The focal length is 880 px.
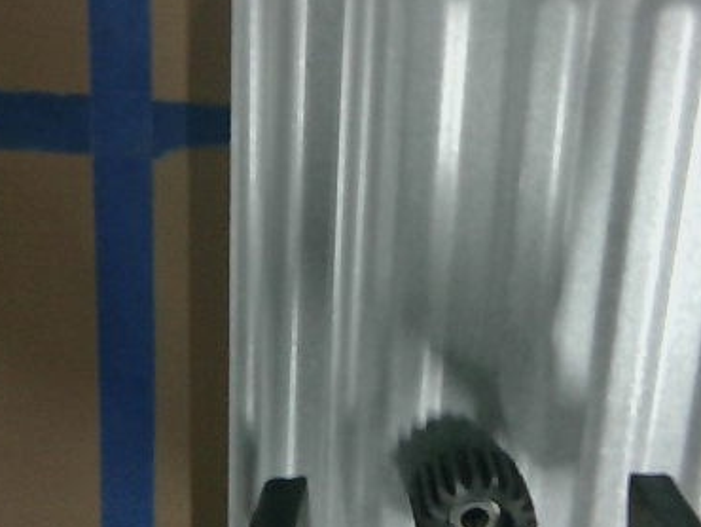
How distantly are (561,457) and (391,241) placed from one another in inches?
2.11

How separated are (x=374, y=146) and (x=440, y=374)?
1.72 inches

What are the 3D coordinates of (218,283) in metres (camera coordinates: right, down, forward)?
(-0.023, 0.003, 0.157)

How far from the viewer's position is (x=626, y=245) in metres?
0.15

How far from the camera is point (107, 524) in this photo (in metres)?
0.17

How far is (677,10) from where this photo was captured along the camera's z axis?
0.457 feet

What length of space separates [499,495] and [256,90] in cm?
8.1

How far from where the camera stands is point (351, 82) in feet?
0.47

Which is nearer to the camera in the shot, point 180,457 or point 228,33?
point 228,33

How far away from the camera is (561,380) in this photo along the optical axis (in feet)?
0.53

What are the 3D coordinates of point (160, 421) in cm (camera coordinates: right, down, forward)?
(-3.5, 2.9, 16.6)

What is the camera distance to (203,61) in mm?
144

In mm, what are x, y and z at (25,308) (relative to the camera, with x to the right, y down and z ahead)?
(-57, 8, 159)

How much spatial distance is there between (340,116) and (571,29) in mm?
41

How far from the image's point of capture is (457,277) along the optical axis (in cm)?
15.5

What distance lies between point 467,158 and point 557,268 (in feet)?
0.09

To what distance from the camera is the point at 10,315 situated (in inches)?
6.26

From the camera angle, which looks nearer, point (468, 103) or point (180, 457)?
point (468, 103)

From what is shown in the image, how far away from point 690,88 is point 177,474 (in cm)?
11.5

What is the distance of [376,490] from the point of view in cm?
16.9
